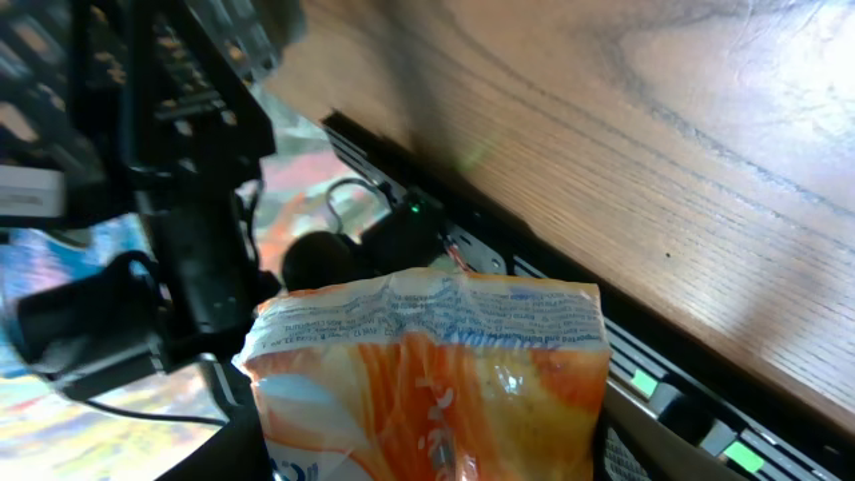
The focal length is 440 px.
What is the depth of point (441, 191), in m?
0.391
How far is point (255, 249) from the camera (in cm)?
29.2
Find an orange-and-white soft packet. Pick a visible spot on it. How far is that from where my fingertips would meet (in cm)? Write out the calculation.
Where the fingertips would meet: pixel (422, 397), depth ≈ 9.5 cm
Orange-and-white soft packet: pixel (425, 369), depth ≈ 6.7 cm
Forward = object depth - fingertip depth = 6.7 - 9.5 = -2.8 cm
Right of the fingertips ≈ 0.0 cm
Down from the fingertips ≈ -1.5 cm
Distance = sqrt(forward^2 + right^2 + down^2) = sqrt((-2.8)^2 + 0.0^2 + (-1.5)^2) = 3.2 cm
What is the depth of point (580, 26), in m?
0.184
